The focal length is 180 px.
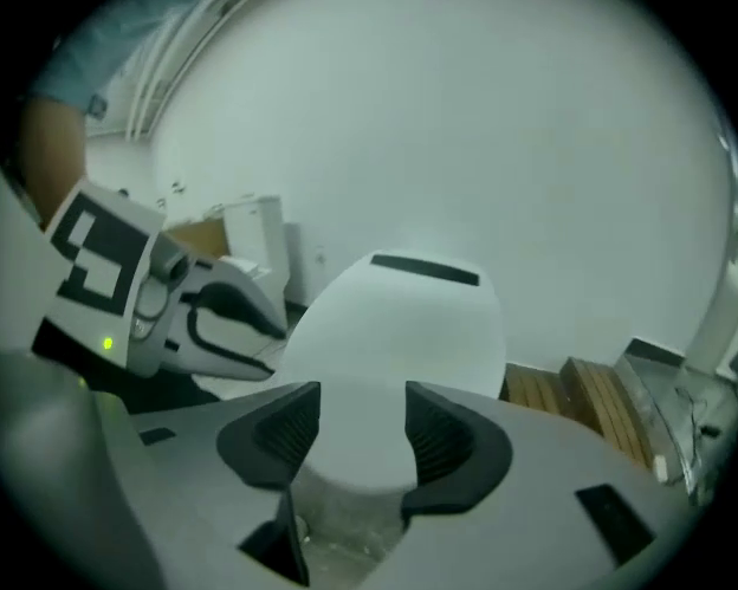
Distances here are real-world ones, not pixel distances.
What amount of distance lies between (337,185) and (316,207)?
0.482 feet

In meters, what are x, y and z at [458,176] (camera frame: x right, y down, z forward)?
(0.310, -0.409, 0.517)

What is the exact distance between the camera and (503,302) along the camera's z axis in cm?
63.9

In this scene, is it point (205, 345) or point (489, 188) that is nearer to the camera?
point (205, 345)

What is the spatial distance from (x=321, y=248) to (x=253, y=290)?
0.725m

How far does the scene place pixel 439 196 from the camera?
57.2cm

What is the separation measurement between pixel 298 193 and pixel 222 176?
0.710 meters

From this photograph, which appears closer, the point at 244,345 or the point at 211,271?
the point at 211,271

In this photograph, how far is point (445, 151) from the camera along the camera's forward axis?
492 mm

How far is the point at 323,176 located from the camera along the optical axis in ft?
2.223

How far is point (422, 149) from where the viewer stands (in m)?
0.513

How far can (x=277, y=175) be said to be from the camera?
0.741 m

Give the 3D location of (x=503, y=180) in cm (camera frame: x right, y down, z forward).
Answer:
(45.9, -39.0, 46.4)

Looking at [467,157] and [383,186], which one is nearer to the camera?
[467,157]

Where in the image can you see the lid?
(402, 349)

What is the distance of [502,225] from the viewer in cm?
53.1

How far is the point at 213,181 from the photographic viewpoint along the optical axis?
0.900 meters

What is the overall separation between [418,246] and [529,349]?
28.19 inches
